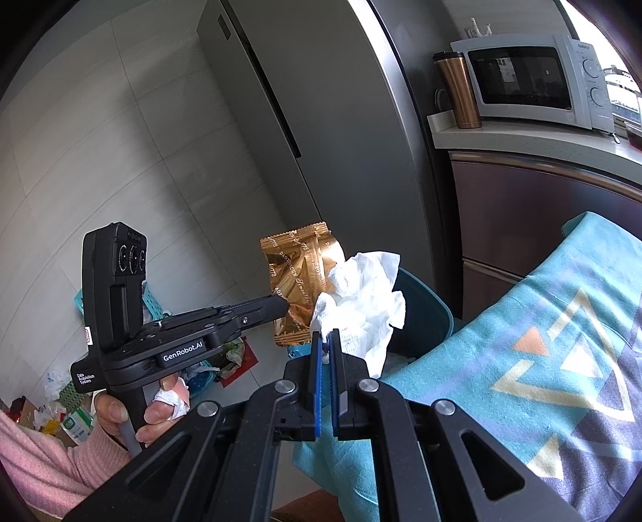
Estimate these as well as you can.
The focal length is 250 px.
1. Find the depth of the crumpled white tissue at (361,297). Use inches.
approx. 6.1 inches
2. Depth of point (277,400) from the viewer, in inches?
approx. 2.9 inches
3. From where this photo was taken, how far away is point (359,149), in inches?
approx. 23.2 inches
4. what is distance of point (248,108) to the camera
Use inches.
approx. 33.6 inches
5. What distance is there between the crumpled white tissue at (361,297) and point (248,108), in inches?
approx. 42.7 inches
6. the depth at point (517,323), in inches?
approx. 6.2 inches
